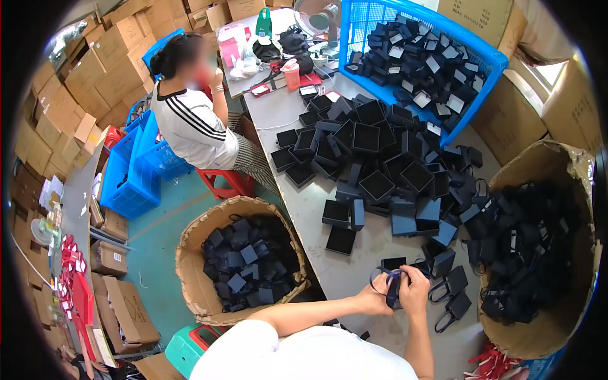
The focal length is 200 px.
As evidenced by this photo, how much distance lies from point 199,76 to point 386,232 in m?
0.997

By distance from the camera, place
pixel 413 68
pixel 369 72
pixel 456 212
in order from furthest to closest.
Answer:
pixel 369 72, pixel 413 68, pixel 456 212

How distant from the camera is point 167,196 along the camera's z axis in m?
1.561

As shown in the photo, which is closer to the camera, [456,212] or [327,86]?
[456,212]

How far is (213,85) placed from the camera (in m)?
0.695

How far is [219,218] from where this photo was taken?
1.044 metres

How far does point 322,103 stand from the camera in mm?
860

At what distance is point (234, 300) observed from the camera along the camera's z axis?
1.018 meters

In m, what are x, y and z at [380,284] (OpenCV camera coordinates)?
(0.161, 0.215, 0.409)

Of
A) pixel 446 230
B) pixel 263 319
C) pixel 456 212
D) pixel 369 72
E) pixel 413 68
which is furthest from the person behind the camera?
pixel 369 72

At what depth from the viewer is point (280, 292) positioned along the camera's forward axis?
982mm

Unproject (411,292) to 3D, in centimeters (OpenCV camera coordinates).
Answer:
(21.5, 21.5, 34.9)

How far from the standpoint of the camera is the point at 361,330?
1.730 feet

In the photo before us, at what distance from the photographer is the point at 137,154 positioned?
123.0cm

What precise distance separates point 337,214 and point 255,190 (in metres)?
0.982

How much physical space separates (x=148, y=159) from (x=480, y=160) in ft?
8.050

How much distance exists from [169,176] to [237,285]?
143.0 centimetres

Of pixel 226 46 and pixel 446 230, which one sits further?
pixel 226 46

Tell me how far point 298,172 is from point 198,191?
1.210 meters

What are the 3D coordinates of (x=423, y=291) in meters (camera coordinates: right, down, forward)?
(0.245, 0.214, 0.343)

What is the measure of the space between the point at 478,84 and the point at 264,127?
1.145 meters

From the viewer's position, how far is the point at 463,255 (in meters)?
0.602

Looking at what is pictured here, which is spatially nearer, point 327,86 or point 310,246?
point 310,246
